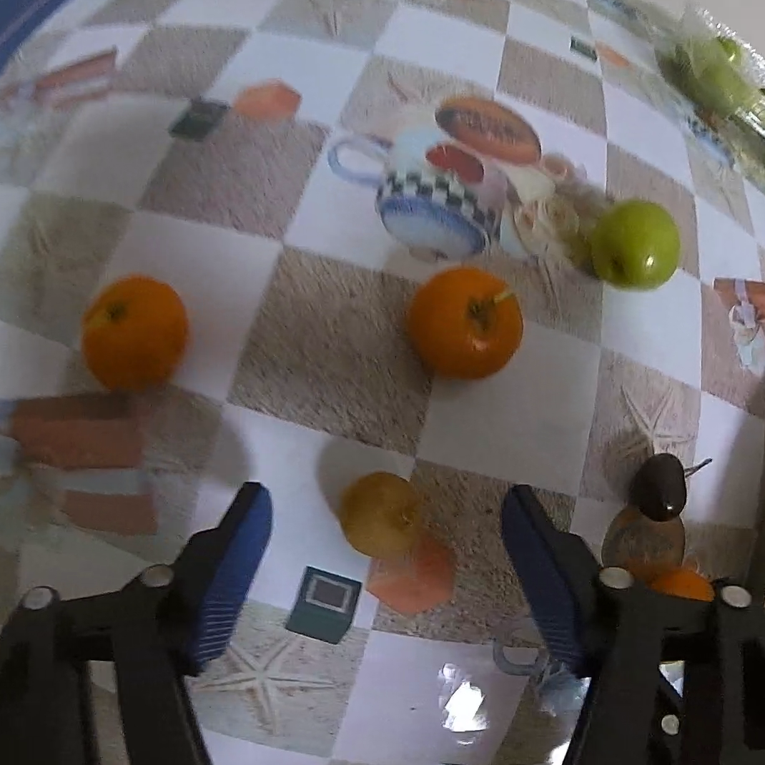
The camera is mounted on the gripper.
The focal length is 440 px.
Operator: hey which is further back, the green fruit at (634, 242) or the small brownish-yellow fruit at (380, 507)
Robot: the green fruit
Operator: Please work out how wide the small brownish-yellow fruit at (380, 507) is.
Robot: ~2.4 centimetres
